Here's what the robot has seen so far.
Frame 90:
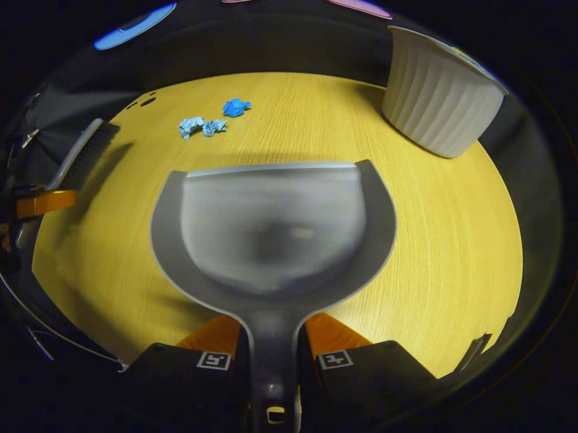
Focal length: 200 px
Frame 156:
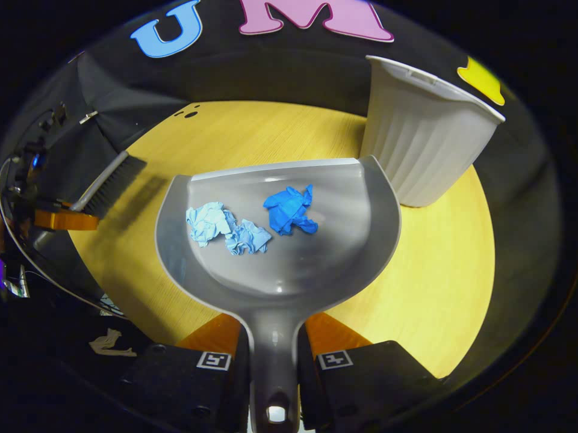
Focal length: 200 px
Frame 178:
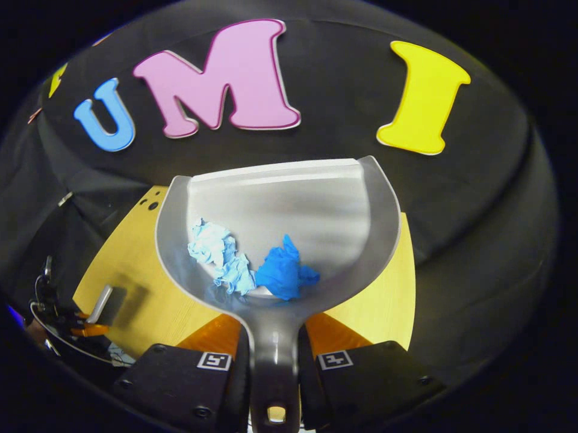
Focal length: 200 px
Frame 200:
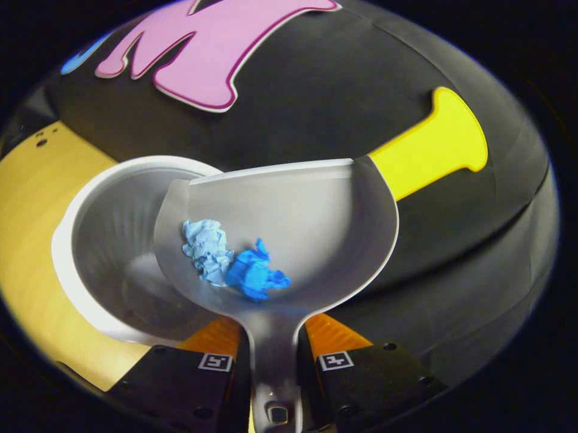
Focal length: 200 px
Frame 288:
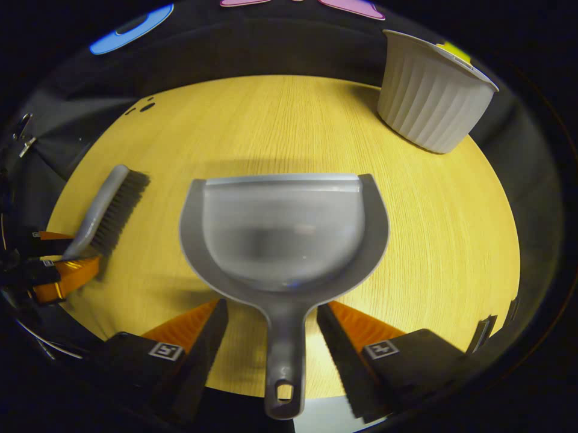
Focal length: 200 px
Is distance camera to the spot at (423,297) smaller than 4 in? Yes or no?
no
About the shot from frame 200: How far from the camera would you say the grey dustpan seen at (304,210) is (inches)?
6.7
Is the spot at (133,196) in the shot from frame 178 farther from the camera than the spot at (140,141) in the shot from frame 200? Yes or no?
yes
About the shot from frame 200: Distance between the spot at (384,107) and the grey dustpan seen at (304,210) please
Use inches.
9.4
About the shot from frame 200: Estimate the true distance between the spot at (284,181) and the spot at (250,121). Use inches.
6.8
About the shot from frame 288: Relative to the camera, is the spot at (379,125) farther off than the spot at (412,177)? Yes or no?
yes
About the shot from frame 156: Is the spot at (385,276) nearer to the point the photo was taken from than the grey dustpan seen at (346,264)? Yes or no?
no
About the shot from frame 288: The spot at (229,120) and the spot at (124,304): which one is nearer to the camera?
spot at (124,304)
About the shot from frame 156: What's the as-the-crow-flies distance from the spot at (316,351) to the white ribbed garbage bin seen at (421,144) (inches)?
11.3
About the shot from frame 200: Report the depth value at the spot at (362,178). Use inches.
6.9
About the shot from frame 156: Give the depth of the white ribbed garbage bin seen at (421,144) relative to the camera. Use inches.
8.0
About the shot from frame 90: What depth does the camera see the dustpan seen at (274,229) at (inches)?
6.6
